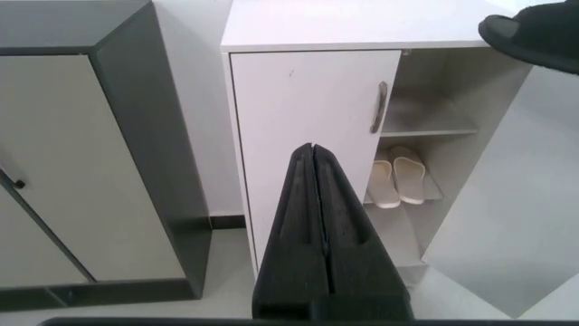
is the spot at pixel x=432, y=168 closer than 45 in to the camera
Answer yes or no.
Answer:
Yes
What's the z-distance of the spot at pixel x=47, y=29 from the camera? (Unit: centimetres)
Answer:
I'd estimate 41.4 cm.
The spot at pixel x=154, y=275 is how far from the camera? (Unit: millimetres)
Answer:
Close to 739 mm.
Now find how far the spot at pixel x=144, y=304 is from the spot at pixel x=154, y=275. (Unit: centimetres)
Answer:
Roughly 16.4 cm in a straight line.
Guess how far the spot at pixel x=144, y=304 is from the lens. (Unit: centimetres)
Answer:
Depth: 83.0 cm.
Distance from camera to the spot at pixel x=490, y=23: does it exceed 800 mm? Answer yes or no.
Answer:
No
